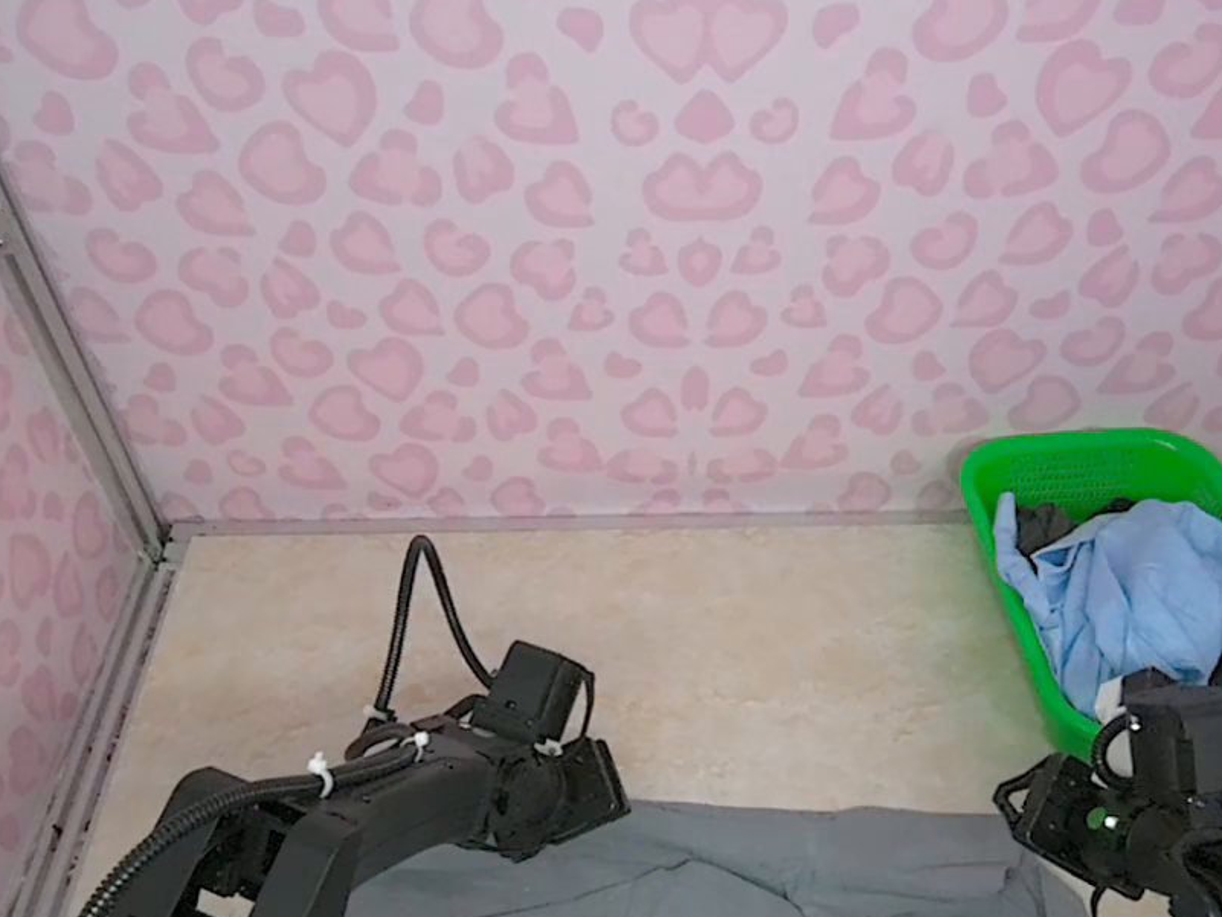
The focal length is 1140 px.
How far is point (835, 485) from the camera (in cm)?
123.3
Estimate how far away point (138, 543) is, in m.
1.246
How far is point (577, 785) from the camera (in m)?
0.895
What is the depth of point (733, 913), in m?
0.930
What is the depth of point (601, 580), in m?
1.179
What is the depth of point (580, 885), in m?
0.954
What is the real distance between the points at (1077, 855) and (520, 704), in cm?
38.4
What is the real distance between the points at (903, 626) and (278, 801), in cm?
74.0
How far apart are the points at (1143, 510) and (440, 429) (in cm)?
68.7
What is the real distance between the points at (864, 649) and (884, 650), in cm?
1.9
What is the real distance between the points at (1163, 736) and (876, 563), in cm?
55.6
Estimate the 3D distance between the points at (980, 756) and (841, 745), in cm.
12.8
